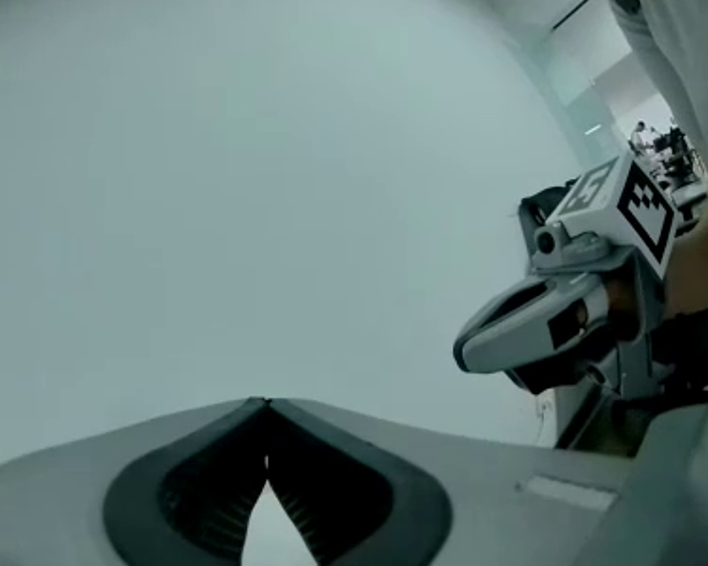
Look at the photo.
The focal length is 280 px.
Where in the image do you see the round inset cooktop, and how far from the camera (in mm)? not in the image
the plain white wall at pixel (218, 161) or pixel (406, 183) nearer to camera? the plain white wall at pixel (218, 161)
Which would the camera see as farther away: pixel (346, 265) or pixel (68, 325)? pixel (346, 265)
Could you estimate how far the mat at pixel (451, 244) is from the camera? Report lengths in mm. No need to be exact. no mat visible
